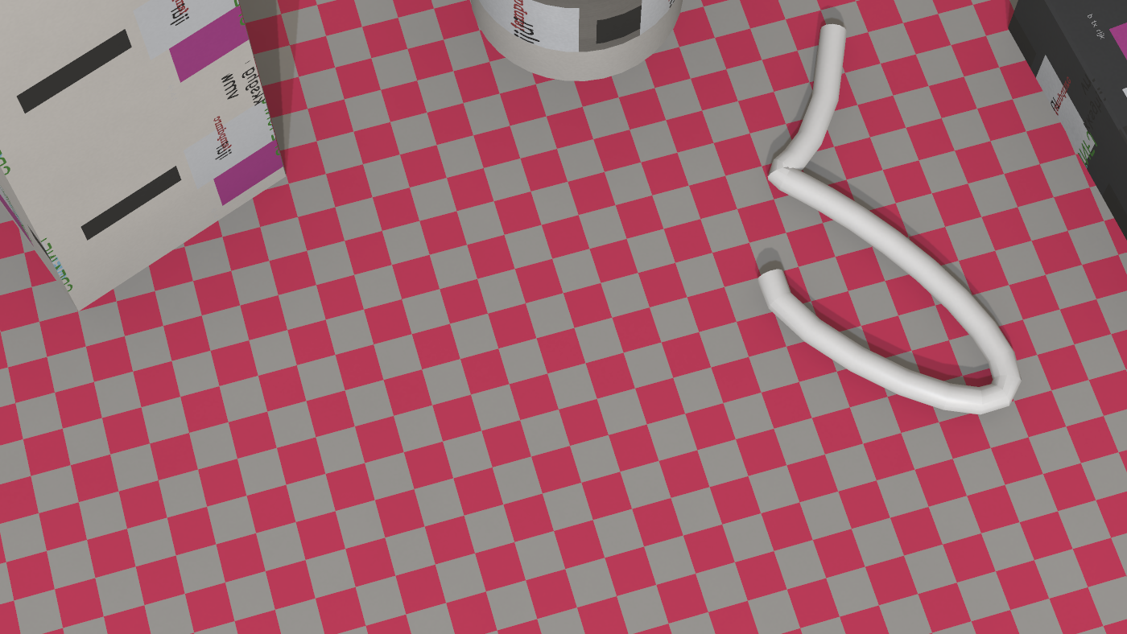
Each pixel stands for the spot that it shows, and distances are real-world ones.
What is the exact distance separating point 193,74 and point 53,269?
2.66 inches

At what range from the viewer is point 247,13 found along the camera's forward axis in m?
0.556

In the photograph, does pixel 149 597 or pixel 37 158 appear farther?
pixel 149 597

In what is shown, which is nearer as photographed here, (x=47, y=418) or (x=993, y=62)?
(x=47, y=418)

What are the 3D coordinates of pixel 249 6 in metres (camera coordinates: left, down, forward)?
(0.080, -0.079, 0.557)

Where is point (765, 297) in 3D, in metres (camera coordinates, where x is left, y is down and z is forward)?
(-0.048, -0.005, 0.522)

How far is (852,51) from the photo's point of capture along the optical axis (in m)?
0.552

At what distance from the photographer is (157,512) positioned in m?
0.506

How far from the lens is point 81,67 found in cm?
44.2

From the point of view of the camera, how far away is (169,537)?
0.503 m

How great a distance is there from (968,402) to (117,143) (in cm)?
20.2

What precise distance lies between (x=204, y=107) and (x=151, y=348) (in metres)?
0.067

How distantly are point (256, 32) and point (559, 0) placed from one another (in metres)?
0.087

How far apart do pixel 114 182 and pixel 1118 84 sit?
9.21 inches

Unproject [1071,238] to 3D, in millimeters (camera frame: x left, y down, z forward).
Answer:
(-123, -19, 532)

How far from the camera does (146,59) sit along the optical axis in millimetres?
455

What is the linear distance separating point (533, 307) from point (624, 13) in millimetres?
74

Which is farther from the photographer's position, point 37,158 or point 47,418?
point 47,418

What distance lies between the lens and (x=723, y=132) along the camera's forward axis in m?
0.543

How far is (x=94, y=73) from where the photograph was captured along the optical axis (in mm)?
447

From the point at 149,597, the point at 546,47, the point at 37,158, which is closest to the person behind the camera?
the point at 37,158

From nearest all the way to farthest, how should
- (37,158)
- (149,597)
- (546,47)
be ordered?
(37,158) → (149,597) → (546,47)

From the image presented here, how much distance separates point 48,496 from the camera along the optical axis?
0.507 m
